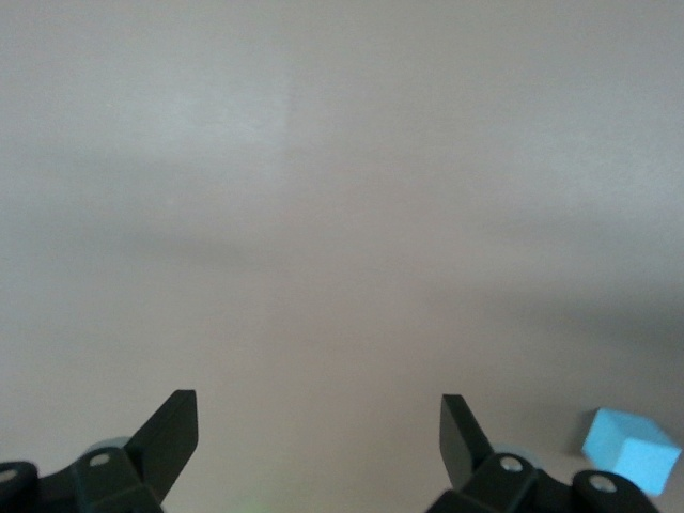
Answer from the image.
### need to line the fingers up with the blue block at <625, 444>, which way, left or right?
right

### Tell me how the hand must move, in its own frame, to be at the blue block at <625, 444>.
right 0.309 meters, then down 0.156 meters, then forward 0.261 meters

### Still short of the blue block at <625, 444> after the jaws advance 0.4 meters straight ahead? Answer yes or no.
no

